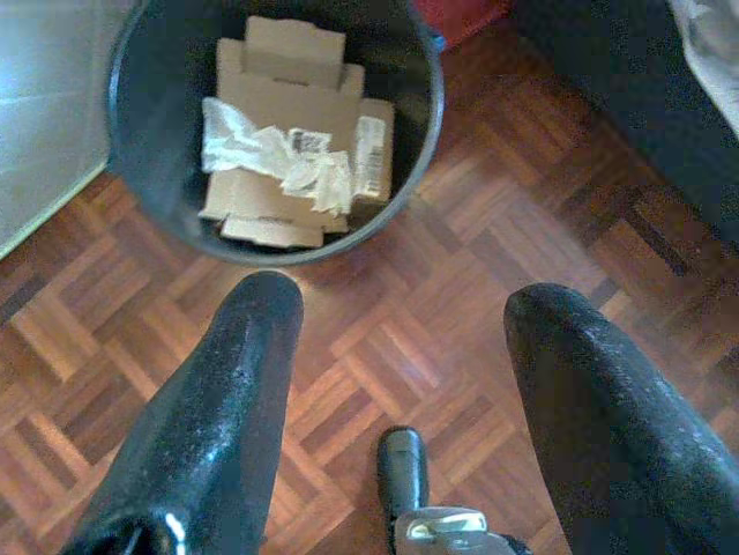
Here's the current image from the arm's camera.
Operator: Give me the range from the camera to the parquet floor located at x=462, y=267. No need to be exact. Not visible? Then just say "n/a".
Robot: 0.68 m from the camera.
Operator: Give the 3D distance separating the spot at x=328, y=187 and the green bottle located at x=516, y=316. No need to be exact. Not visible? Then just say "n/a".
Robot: n/a
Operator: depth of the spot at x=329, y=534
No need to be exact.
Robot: I'd say 0.66 m.
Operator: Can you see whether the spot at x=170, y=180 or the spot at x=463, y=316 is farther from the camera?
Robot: The spot at x=463, y=316 is the farther one.
